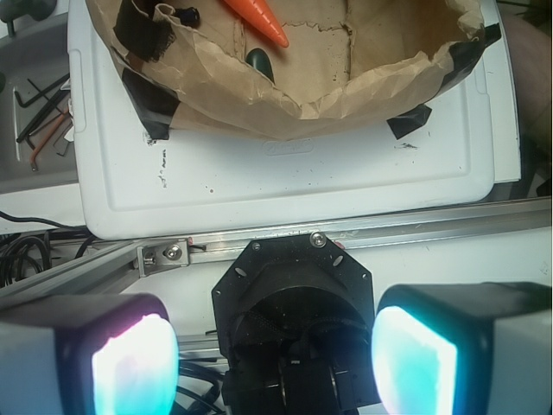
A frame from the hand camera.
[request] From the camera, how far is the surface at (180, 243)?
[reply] I'd estimate 11.4 in.
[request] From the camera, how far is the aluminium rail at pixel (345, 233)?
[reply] I'd estimate 11.6 in.
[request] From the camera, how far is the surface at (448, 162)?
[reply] I'd estimate 11.7 in.
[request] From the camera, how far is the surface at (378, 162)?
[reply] I'd estimate 11.7 in.
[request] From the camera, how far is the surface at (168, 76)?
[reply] I'd estimate 6.3 in.
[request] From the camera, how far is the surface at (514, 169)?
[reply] I'd estimate 11.8 in.
